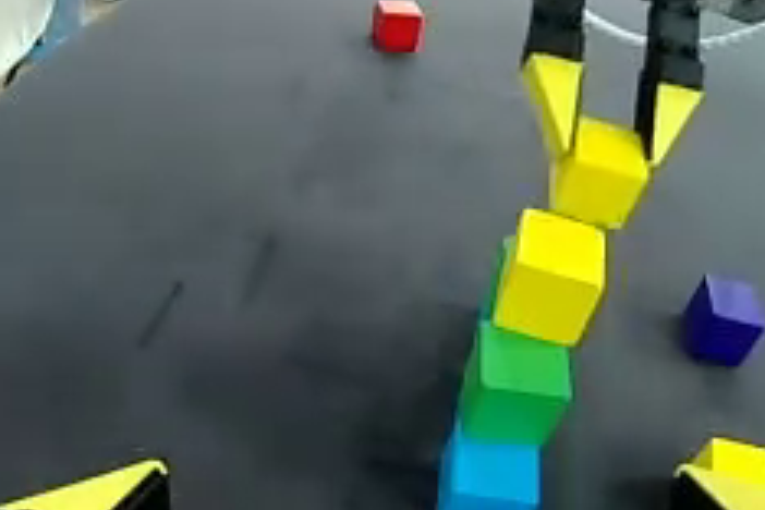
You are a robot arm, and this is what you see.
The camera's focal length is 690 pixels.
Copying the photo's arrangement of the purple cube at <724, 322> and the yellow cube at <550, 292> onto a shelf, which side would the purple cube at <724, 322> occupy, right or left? right
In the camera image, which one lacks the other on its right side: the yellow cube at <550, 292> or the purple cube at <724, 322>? the purple cube
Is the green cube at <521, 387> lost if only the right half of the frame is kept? no
